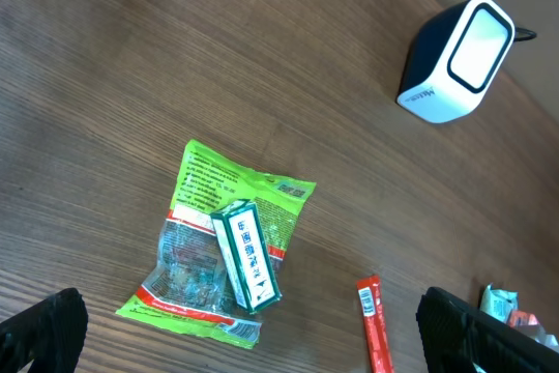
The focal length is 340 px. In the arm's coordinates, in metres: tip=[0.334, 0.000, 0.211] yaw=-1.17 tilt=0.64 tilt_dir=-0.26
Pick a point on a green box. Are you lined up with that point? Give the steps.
Green box: at (236, 222)
Where the gripper would land if it went straight down: (147, 231)
Offset right in the picture ≈ 0.066 m
Offset up in the picture ≈ 0.011 m
Picture right, in the arm's axes = (cos(yaw), sin(yaw)) = (cos(-1.17), sin(-1.17)) = (0.390, -0.921)
Picture up, in the arm's axes = (-sin(yaw), cos(yaw)) = (0.921, 0.390)
Move = offset right × picture right + offset up × picture up = 0.066 × (0.390, -0.921) + 0.011 × (0.921, 0.390) = (0.036, -0.056) m
Target = tip + move = (0.334, 0.000) + (0.036, -0.056) = (0.370, -0.056) m
Length of the move = √(0.036² + (-0.056)²) = 0.067 m
Lined up (within 0.02 m)? 0.067 ≥ 0.02, so no
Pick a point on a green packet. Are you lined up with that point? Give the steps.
Green packet: at (183, 302)
Where the gripper would land if it went straight down: (147, 231)
Offset right in the picture ≈ 0.026 m
Offset up in the picture ≈ -0.057 m
Picture right, in the arm's axes = (cos(yaw), sin(yaw)) = (cos(-1.17), sin(-1.17)) = (0.390, -0.921)
Picture up, in the arm's axes = (-sin(yaw), cos(yaw)) = (0.921, 0.390)
Move = offset right × picture right + offset up × picture up = 0.026 × (0.390, -0.921) + (-0.057) × (0.921, 0.390) = (-0.042, -0.046) m
Target = tip + move = (0.334, 0.000) + (-0.042, -0.046) = (0.292, -0.046) m
Length of the move = √((-0.042)² + (-0.046)²) = 0.062 m
Lined up (within 0.02 m)? 0.062 ≥ 0.02, so no
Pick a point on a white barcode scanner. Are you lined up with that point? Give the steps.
White barcode scanner: at (462, 45)
Where the gripper would land if it went straight down: (147, 231)
Offset right in the picture ≈ 0.324 m
Offset up in the picture ≈ 0.205 m
Picture right, in the arm's axes = (cos(yaw), sin(yaw)) = (cos(-1.17), sin(-1.17)) = (0.390, -0.921)
Picture up, in the arm's axes = (-sin(yaw), cos(yaw)) = (0.921, 0.390)
Move = offset right × picture right + offset up × picture up = 0.324 × (0.390, -0.921) + 0.205 × (0.921, 0.390) = (0.315, -0.218) m
Target = tip + move = (0.334, 0.000) + (0.315, -0.218) = (0.649, -0.218) m
Length of the move = √(0.315² + (-0.218)²) = 0.383 m
Lined up (within 0.02 m)? 0.383 ≥ 0.02, so no
